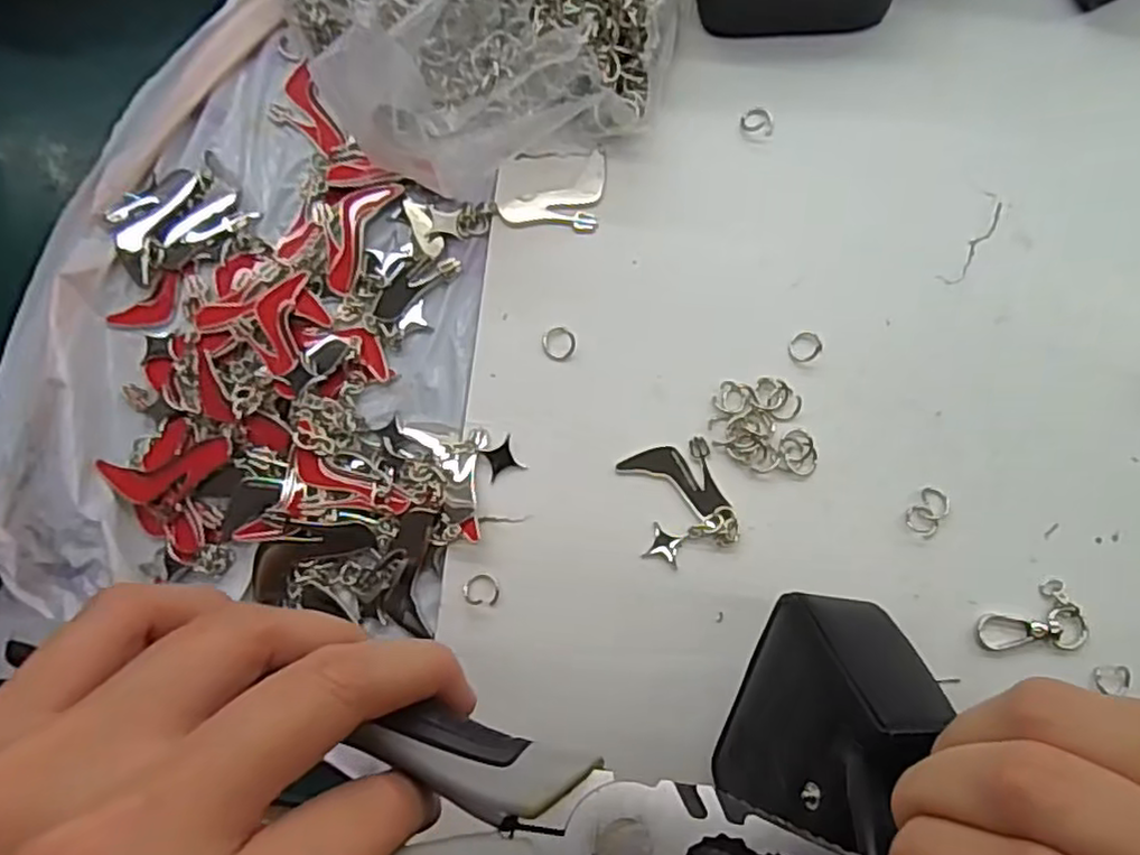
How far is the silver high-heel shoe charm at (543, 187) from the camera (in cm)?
28.2
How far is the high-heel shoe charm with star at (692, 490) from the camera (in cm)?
26.9
